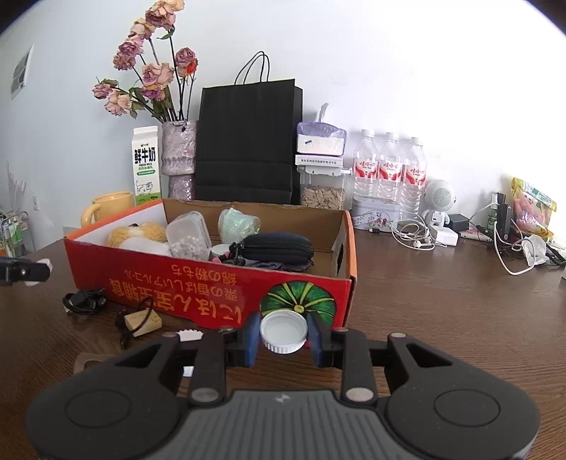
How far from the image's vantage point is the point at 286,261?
246mm

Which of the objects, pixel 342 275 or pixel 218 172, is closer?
pixel 342 275

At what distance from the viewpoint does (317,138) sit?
0.509m

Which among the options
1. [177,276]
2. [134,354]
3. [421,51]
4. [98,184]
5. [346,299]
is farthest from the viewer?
[98,184]

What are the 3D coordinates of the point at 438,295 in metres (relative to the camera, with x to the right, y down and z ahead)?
(0.201, 0.053, 0.299)

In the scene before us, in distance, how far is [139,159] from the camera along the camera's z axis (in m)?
0.579

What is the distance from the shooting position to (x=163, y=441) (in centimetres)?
3.8

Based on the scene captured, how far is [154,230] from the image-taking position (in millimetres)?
335

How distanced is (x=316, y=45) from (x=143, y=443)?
2.544 ft

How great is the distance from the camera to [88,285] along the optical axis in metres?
0.251

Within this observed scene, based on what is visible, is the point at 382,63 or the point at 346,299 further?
the point at 382,63

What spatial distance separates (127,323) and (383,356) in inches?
8.57

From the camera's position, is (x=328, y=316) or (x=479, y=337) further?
(x=479, y=337)

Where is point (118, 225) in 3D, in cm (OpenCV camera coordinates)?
(-24.4, -4.3, 33.1)

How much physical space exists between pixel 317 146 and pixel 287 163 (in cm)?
8.2

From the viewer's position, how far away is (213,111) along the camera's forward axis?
22.25 inches

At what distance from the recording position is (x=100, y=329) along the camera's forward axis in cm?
20.7

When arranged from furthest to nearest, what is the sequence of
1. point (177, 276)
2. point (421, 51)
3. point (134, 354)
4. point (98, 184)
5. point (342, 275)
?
point (98, 184) → point (421, 51) → point (342, 275) → point (177, 276) → point (134, 354)

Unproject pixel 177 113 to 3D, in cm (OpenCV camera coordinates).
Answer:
(-29.9, -39.8, 61.5)

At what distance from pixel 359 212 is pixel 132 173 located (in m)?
0.779

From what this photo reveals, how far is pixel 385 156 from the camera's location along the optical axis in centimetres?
57.6

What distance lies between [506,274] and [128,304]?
59.7 centimetres

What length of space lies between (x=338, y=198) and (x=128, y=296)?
1.505ft
